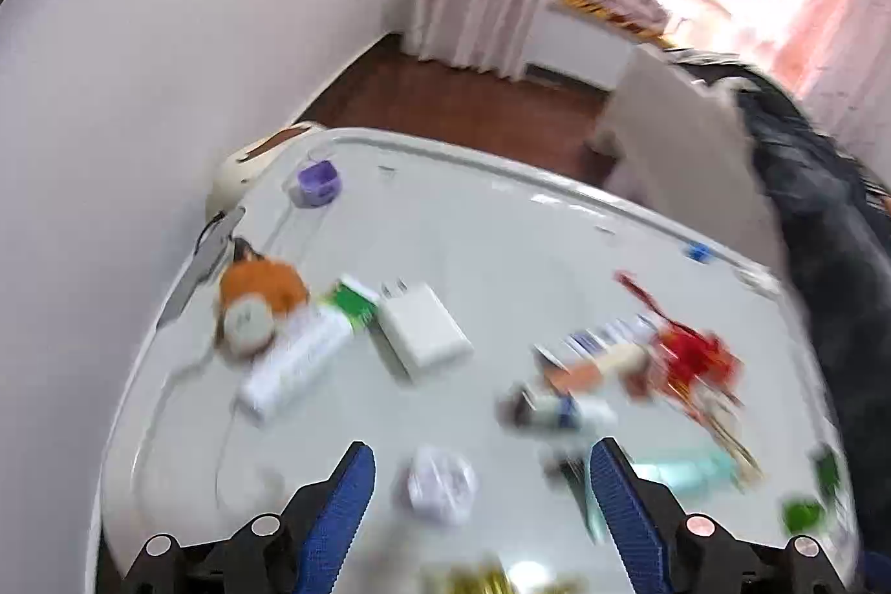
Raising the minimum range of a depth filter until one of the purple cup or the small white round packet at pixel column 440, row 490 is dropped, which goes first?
The small white round packet

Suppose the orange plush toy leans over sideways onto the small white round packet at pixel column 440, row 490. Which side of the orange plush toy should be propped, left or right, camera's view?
Right

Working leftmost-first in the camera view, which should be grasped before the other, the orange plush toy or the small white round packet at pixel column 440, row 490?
The orange plush toy

